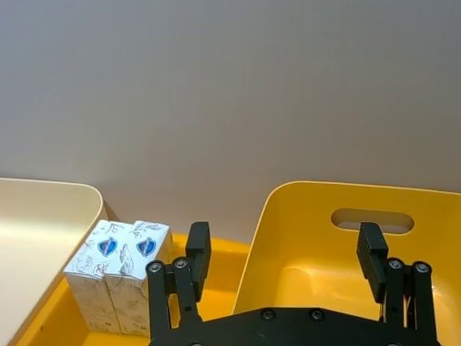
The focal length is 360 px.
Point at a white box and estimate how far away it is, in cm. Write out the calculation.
Position in the image: (148, 241)
Opposite edges: (120, 326), (151, 223)
Size in the image = √((151 − 120)² + (326 − 223)²) = 108 px
Physical size ≈ 10.3 cm
Distance from the camera = focal length × physical size ÷ size in the image = 360 × 10.3 ÷ 108 = 34.3 cm
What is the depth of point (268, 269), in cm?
35.4
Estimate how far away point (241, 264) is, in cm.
35.2
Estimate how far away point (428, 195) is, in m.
0.329
